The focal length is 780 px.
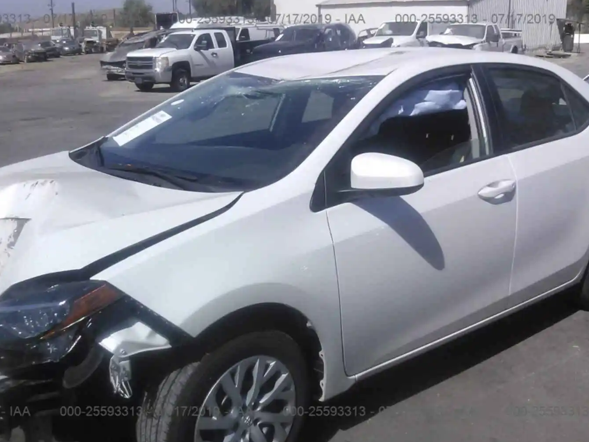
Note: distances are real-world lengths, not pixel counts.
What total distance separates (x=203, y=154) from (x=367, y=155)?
0.89 meters

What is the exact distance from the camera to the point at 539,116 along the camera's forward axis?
444 centimetres

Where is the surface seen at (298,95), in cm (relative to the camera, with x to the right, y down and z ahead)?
(2, -62, 394)

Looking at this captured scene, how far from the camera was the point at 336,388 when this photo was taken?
339 centimetres

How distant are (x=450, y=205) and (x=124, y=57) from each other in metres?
27.4

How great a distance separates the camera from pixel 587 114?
4757 mm

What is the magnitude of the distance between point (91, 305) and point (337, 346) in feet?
3.62

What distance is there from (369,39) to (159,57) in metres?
9.16

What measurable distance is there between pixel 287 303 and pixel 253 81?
64.5 inches

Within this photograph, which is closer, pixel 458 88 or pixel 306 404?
pixel 306 404

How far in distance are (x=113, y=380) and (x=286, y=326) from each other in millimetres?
758

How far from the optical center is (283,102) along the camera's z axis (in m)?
3.97

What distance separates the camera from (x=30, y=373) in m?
2.68

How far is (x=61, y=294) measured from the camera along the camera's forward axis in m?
2.71

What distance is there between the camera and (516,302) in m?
4.23

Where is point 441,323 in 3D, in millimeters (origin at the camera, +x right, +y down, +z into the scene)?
(706, 493, 3769)

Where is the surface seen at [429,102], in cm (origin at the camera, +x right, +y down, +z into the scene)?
(66, -58, 386)

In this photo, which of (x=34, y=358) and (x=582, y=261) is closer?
(x=34, y=358)

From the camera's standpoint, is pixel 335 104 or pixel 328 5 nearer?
pixel 335 104

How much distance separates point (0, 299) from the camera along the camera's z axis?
2814 mm

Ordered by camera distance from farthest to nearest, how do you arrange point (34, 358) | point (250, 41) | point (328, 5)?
point (328, 5) > point (250, 41) > point (34, 358)

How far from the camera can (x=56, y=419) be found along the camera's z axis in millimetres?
2984

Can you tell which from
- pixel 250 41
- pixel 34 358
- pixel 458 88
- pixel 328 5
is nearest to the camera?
pixel 34 358
